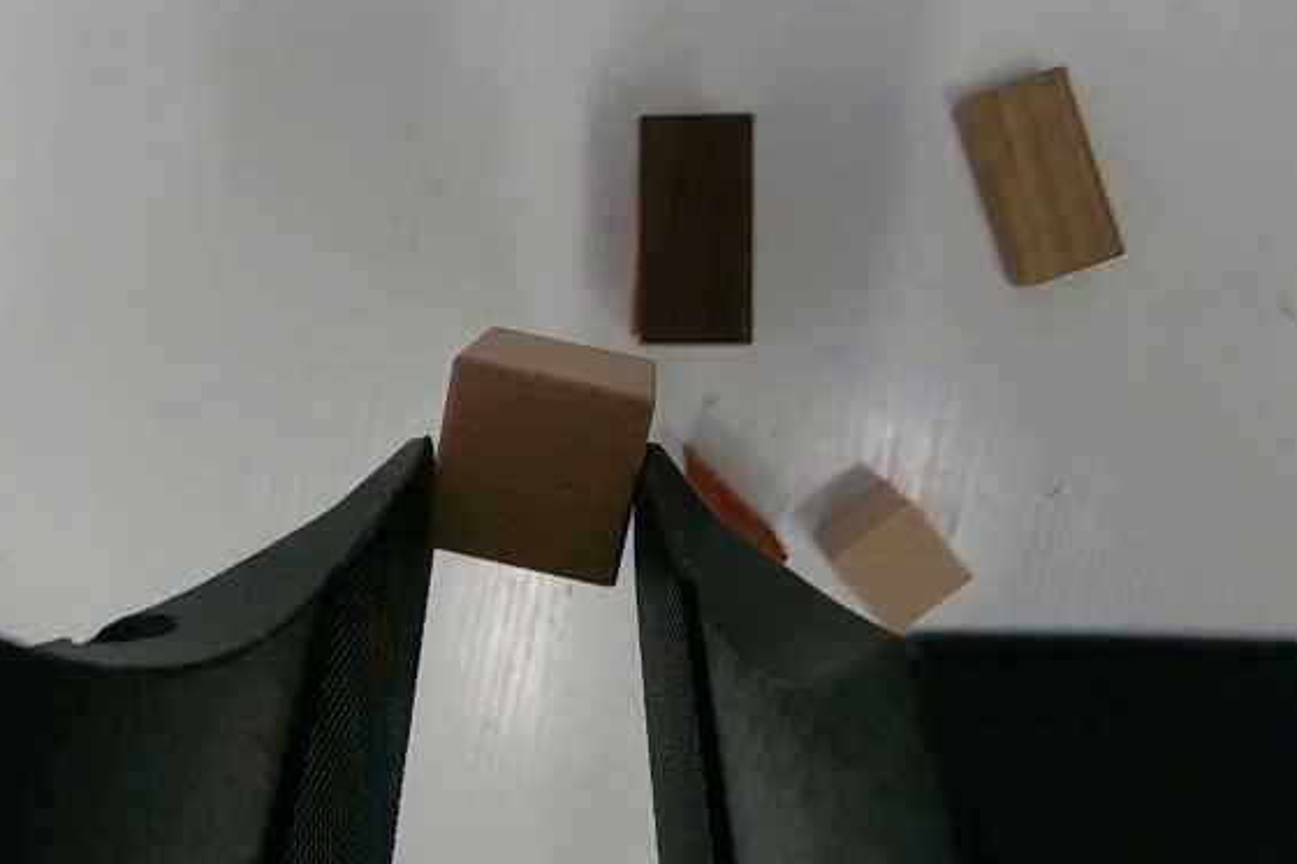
In standard image coordinates, where y grows downward, which of the dark brown block @ column 693, row 299 or the tan cube @ column 878, row 543 has the larger y value?

The tan cube

Which way should the gripper drift, right or left, to bump into the tan cube @ column 878, row 543?

Right

